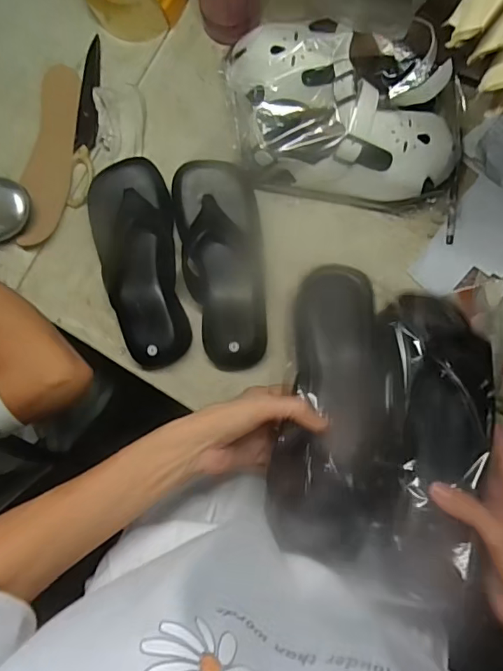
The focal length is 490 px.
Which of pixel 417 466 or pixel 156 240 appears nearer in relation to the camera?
pixel 417 466

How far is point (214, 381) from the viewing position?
58.2 cm

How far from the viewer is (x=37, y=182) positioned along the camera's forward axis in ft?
1.996

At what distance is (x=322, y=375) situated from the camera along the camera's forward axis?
1.336 ft

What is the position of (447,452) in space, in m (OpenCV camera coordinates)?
(0.152, 0.090, 0.375)

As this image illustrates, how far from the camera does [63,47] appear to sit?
0.644 m

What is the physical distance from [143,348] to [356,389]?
267 mm

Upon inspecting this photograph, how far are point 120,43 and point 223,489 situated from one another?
557 millimetres

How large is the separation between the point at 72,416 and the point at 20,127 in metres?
0.474

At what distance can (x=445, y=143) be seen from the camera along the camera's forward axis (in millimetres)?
519

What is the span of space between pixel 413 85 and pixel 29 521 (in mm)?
524

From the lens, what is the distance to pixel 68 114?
0.603 m

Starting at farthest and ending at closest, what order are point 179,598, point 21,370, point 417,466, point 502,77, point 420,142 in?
point 420,142 → point 21,370 → point 417,466 → point 502,77 → point 179,598

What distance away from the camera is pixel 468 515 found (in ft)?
1.138

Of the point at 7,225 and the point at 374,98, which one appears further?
the point at 7,225

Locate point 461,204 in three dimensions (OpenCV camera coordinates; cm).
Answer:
(25.1, -15.7, 58.0)

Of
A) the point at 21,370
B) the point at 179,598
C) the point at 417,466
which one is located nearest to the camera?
the point at 179,598

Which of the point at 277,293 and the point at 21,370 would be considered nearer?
the point at 21,370

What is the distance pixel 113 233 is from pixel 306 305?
25.9cm

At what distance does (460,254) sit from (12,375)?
1.655 feet

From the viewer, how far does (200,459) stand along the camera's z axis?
1.227 ft

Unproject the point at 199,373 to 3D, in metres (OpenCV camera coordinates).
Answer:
(-0.063, 0.046, 0.587)

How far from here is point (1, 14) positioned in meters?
0.645
